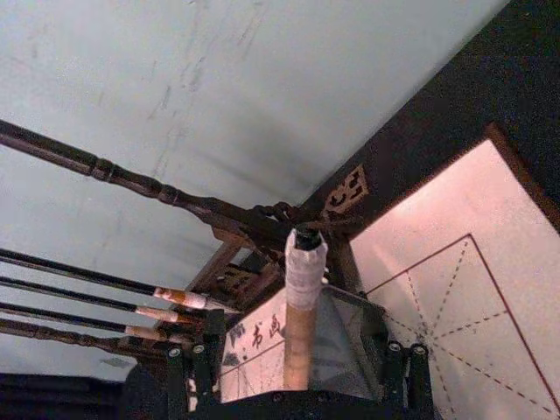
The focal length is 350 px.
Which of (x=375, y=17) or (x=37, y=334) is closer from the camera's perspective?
(x=375, y=17)

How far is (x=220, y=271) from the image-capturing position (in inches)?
11.37

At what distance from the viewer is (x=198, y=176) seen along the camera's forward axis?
0.37 meters

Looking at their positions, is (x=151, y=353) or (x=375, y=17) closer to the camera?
(x=375, y=17)

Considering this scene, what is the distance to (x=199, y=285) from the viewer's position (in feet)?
0.98

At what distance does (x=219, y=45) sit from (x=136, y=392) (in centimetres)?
76.7

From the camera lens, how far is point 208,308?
0.999 feet

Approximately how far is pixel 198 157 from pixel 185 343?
0.20 m

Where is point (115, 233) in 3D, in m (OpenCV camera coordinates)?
(-0.207, 0.029, 0.438)

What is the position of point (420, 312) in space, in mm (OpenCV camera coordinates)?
(92, 67, 222)

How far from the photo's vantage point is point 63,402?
855mm

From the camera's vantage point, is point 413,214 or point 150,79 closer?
point 413,214

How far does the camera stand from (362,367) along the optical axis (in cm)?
18.2

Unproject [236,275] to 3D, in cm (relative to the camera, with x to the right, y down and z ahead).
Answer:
(-3.6, 5.6, 29.7)

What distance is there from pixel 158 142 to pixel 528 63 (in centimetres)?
29.8

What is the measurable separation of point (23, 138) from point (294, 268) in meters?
0.17

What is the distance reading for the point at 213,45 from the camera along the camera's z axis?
264 mm

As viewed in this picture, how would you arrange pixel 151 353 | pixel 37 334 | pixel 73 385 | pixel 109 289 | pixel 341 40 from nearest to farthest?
1. pixel 341 40
2. pixel 37 334
3. pixel 151 353
4. pixel 109 289
5. pixel 73 385

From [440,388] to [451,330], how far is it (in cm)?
3.4

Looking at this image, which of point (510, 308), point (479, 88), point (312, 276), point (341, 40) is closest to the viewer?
point (312, 276)

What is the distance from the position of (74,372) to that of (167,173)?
2.561 feet

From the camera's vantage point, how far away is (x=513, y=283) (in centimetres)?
18.2

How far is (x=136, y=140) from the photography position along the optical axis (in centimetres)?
32.8
